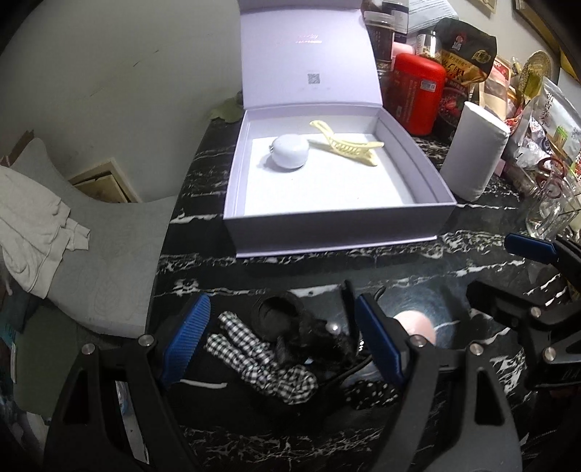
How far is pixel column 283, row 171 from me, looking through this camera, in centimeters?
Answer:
28.8 cm.
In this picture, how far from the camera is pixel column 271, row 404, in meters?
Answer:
0.139 m.
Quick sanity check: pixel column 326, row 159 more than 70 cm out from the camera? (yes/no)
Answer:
No.
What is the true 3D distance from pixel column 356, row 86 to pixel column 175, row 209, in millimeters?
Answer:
329 mm.
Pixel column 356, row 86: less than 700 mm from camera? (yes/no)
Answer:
Yes.
